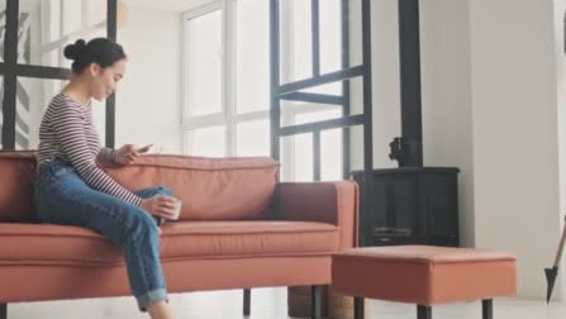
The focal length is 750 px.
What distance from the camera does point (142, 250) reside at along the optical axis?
7.95 feet

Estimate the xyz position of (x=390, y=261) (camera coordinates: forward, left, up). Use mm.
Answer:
(2593, -371, -351)

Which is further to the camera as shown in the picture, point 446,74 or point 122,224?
point 446,74

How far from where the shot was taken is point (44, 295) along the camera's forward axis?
2.48 m

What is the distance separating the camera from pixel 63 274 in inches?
98.9

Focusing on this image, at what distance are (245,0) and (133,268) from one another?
6.96 m

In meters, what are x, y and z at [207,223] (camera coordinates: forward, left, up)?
(3.07, 0.31, -0.26)

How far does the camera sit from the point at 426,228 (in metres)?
4.75

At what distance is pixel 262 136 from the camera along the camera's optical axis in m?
8.70

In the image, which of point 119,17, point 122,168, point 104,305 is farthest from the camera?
point 119,17

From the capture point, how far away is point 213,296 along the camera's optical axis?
4.42 m

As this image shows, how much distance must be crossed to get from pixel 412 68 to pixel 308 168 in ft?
4.01

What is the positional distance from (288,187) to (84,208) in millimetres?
1170

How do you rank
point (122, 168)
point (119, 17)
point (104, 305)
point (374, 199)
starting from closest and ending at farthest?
point (122, 168) < point (104, 305) < point (374, 199) < point (119, 17)

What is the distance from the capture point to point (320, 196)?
3299mm

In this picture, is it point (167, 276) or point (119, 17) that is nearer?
point (167, 276)

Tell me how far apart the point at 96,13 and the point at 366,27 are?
1777 mm

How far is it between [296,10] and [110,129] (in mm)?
2266

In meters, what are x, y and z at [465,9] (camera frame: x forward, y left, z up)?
(5.29, -1.29, 1.07)

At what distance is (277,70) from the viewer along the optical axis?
18.5ft

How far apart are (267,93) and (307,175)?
3086 millimetres

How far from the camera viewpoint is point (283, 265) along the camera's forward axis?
306 centimetres
